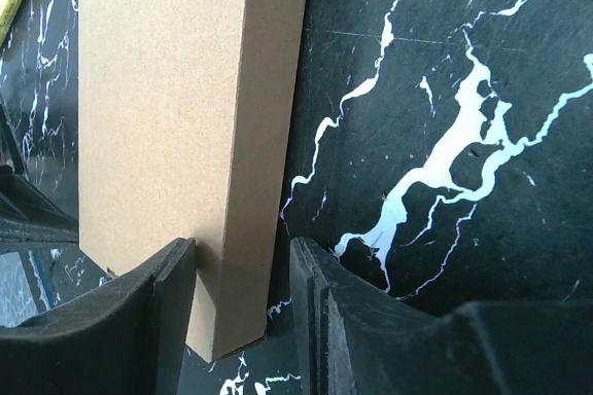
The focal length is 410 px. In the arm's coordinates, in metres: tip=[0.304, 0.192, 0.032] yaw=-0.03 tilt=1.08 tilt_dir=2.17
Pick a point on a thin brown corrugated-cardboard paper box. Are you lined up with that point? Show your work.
Thin brown corrugated-cardboard paper box: pixel (192, 31)
Going straight down, the gripper lands at: (242, 244)
Error right in the picture ≈ -0.012 m
Error up in the picture ≈ 0.076 m
Picture right, in the arm's axes = (cos(yaw), sin(yaw)) = (cos(-0.03), sin(-0.03)) = (1.000, -0.030)
Picture up, in the arm's axes = (-sin(yaw), cos(yaw)) = (0.030, 1.000)
Move = error right × picture right + error up × picture up = -0.012 × (1.000, -0.030) + 0.076 × (0.030, 1.000) = (-0.010, 0.076) m
Target = tip + move = (0.304, 0.192) + (-0.010, 0.076) = (0.294, 0.268) m
Distance to move = √((-0.010)² + 0.076²) = 0.077 m
Lined up (within 0.02 m)? 0.077 ≥ 0.02, so no
